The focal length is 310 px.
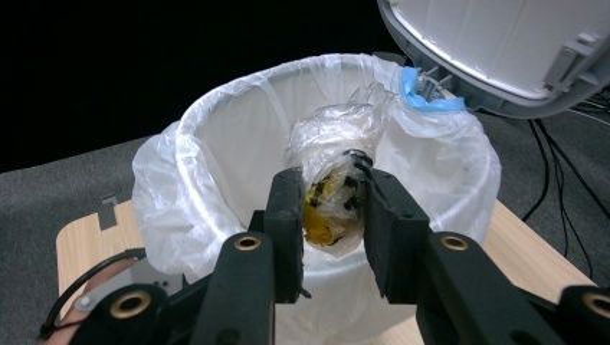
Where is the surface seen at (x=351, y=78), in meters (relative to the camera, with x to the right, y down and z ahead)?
(0.045, -0.089, 0.295)

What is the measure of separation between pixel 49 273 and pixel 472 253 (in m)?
1.36

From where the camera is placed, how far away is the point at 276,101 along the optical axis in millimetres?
285

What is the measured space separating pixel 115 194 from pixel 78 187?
168 mm

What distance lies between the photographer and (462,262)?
6.3 cm

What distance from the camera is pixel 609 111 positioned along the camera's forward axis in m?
1.64

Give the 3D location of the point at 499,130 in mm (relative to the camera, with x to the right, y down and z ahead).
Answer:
(963, -208, 1531)

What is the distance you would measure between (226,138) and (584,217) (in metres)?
1.51

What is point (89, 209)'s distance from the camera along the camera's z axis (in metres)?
1.20

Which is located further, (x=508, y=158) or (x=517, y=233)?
(x=508, y=158)

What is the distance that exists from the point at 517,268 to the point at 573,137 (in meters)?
1.53

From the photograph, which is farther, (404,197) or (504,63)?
(504,63)

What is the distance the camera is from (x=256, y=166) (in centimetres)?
33.6

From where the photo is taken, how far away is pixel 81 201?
47.98 inches

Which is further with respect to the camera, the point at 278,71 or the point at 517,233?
the point at 517,233

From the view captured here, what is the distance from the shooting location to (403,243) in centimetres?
7.4

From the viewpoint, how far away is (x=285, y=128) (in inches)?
12.40
